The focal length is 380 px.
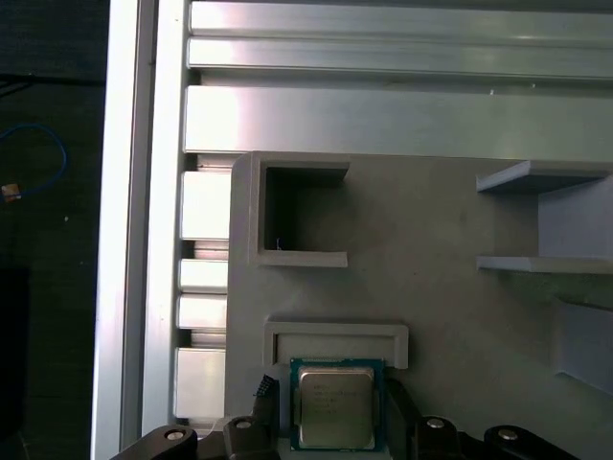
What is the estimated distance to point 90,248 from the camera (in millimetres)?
1019

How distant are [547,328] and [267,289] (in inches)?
4.85

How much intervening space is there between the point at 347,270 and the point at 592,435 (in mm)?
129

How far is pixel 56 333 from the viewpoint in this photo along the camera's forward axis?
1005 millimetres

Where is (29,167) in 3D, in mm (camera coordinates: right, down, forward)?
(-763, -185, 1029)

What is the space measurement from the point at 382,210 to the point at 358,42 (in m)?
0.080

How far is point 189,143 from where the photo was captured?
17.3 cm

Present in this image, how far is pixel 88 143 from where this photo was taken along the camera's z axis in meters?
1.036

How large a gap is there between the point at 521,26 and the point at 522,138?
53 mm

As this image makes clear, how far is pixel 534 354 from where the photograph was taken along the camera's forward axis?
0.164 meters

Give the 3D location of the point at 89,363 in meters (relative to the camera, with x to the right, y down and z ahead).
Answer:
(-0.581, 0.346, 1.003)

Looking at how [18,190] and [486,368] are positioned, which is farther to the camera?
[18,190]

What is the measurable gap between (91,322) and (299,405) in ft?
3.437

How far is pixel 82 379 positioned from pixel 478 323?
1130 millimetres

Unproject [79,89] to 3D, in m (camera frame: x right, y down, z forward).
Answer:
(-0.632, -0.404, 1.044)

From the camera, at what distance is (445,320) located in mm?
163

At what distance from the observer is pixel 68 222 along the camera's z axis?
3.351 feet

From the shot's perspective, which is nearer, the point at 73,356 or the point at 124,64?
the point at 124,64

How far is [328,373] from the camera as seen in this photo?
14.8 centimetres

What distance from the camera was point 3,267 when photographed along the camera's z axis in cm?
100.2

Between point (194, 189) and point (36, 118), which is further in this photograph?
point (36, 118)
